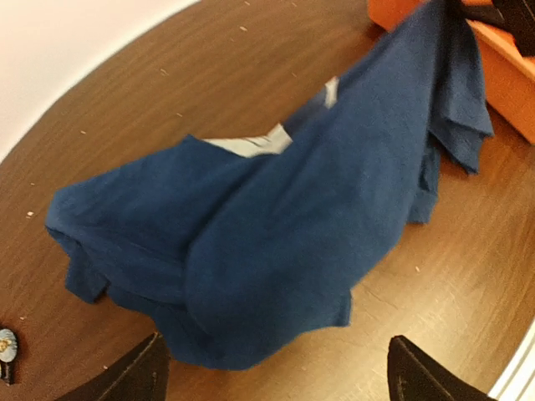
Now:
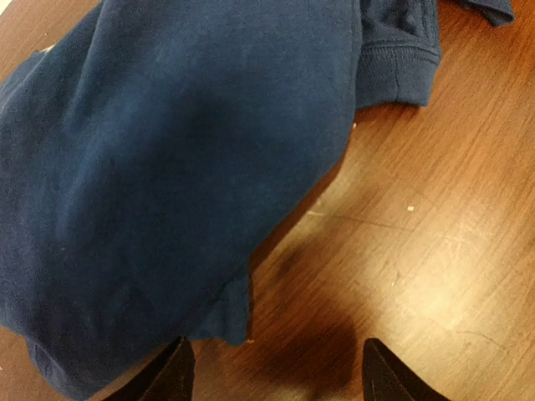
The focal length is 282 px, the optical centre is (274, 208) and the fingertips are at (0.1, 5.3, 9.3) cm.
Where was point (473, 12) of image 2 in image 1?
[457, 166]
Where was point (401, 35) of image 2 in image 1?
[422, 191]
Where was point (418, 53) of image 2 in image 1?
[428, 198]
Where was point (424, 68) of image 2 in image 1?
[429, 205]
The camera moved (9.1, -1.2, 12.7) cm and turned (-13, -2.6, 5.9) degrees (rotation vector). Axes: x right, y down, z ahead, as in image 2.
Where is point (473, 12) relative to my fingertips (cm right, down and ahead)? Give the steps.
Same point in image 1: (457, 166)
Lens distortion: too large to triangulate
Estimated depth ≈ 11.0 cm
Right of the camera ≈ 11.8 cm
Down from the camera ≈ -11.7 cm
From the fingertips = (right, down, depth) − fingertips = (11.8, -11.7, 11.0) − (0.1, 5.3, 9.3) = (11.7, -17.0, 1.7) cm
Between the fingers? no
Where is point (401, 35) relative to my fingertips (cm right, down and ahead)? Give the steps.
Same point in image 1: (422, 191)
Lens distortion: too large to triangulate
Estimated depth ≈ 9.3 cm
Right of the camera ≈ 5.2 cm
Down from the camera ≈ -7.1 cm
From the fingertips = (right, down, depth) − fingertips = (5.2, -7.1, 9.3) − (0.1, 5.3, 9.3) = (5.1, -12.4, 0.0) cm
Between the fingers? no
